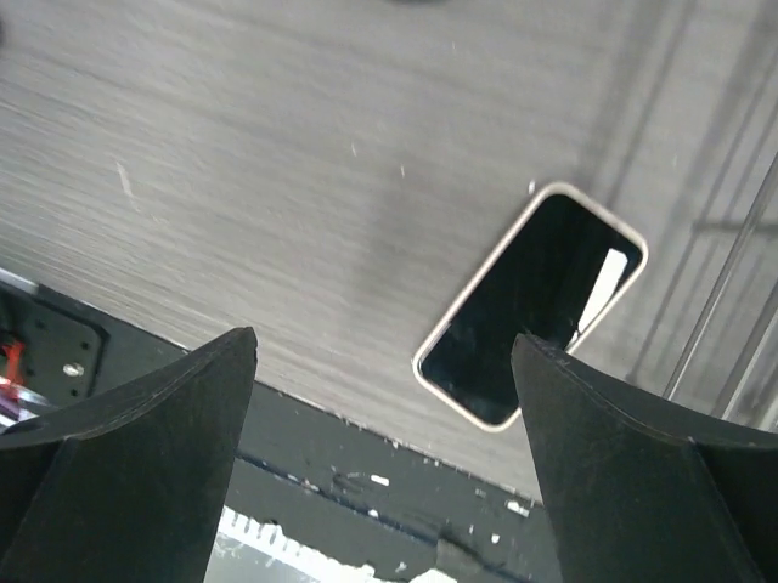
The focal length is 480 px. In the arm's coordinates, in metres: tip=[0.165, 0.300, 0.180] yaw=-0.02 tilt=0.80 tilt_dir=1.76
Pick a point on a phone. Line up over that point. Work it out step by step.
Phone: pixel (568, 258)
Going straight down, the gripper lands at: (438, 294)
Offset right in the image: about 0.078 m
Offset up in the image: about 0.025 m
Image right, in the arm's axes = (cos(yaw), sin(yaw)) = (cos(-0.02), sin(-0.02)) = (1.000, -0.020)
Image up, in the arm's axes = (-sin(yaw), cos(yaw)) = (0.020, 1.000)
Move = offset right * image right + offset up * image up = 0.078 * (1.000, -0.020) + 0.025 * (0.020, 1.000) = (0.079, 0.023) m
Target = tip + move = (0.165, 0.300) + (0.079, 0.023) = (0.244, 0.323) m
Distance to move = sqrt(0.079^2 + 0.023^2) = 0.082 m
Lined up before moving (within 0.02 m)? 0.082 >= 0.02, so no
